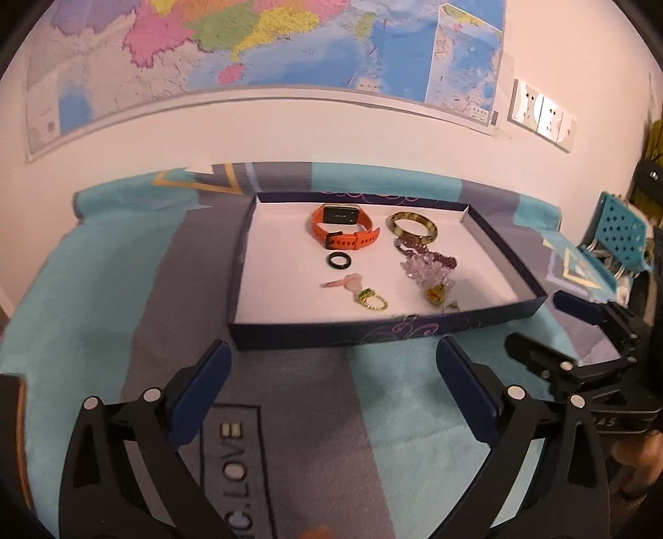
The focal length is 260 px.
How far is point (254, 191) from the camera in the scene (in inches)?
13.36

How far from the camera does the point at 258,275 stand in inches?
8.62

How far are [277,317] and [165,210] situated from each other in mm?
261

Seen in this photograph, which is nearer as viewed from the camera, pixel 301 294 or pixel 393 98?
pixel 301 294

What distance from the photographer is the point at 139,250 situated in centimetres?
23.0

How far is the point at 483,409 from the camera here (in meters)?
0.063

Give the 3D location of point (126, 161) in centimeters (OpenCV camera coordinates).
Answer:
(-32.8, -17.0, 27.8)

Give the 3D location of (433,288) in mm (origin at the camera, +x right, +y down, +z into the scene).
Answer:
(91, 19, 218)

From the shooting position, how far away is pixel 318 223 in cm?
28.9

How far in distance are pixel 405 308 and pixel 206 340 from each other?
0.161 m

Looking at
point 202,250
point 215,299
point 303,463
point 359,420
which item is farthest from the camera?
point 202,250

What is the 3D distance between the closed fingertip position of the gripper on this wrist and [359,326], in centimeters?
3.6

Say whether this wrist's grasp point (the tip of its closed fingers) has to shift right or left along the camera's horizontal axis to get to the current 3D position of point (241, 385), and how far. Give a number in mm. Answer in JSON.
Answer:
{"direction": "left", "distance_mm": 59}

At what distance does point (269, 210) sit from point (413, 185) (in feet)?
0.741

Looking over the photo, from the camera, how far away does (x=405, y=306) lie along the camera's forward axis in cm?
21.1

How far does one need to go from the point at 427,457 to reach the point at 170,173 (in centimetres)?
43.1

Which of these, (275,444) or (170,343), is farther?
(170,343)

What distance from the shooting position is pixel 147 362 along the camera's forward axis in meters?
0.140

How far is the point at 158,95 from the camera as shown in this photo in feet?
0.763

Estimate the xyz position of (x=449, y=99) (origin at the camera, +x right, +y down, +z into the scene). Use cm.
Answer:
(18.1, -26.1, 30.2)

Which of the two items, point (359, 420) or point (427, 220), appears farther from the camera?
point (427, 220)

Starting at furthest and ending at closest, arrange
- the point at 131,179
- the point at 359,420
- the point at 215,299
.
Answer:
the point at 131,179 > the point at 215,299 > the point at 359,420

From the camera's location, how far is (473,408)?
0.226ft

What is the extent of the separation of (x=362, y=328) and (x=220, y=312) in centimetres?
11.1

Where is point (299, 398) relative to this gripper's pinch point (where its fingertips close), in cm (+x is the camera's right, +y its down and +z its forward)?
(-2.1, 4.7, 1.5)

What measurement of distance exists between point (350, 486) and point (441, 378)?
100 millimetres

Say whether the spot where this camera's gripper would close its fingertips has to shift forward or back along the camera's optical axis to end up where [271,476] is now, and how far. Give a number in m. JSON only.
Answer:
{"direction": "back", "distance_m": 0.027}
